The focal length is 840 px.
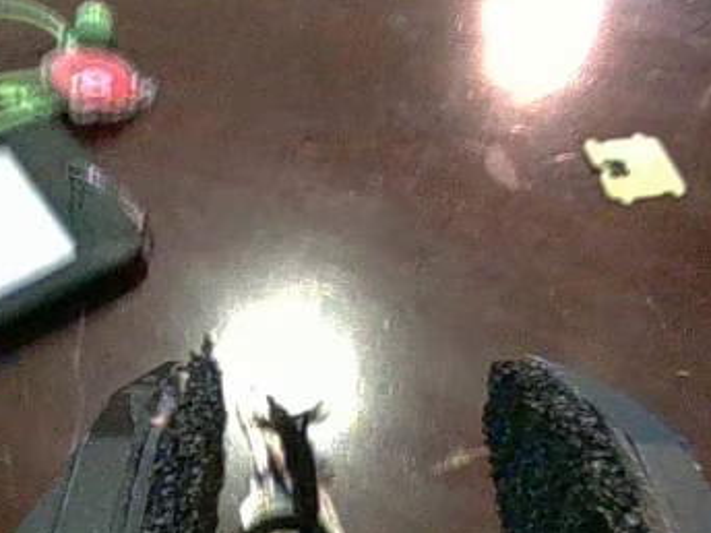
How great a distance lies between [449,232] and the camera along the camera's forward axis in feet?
0.667

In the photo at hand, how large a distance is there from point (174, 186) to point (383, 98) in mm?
63

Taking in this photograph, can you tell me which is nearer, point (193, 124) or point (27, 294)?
point (27, 294)

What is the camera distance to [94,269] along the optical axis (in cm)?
18.4

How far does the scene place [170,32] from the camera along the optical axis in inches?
9.62

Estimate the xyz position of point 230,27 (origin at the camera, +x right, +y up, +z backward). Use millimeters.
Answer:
(-37, 70, -246)

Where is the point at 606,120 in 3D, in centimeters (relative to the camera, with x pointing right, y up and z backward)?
(6.6, 3.9, -23.1)

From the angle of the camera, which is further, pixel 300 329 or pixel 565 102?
pixel 565 102

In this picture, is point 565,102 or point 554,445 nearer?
point 554,445

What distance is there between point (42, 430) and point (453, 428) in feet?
0.275

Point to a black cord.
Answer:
[288,515]

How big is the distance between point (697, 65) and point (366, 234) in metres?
0.115

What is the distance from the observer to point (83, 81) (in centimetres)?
22.4

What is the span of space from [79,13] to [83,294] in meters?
0.100

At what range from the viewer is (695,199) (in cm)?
21.4

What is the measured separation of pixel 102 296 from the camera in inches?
7.39

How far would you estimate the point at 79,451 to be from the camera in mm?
82

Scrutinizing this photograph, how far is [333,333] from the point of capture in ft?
0.605
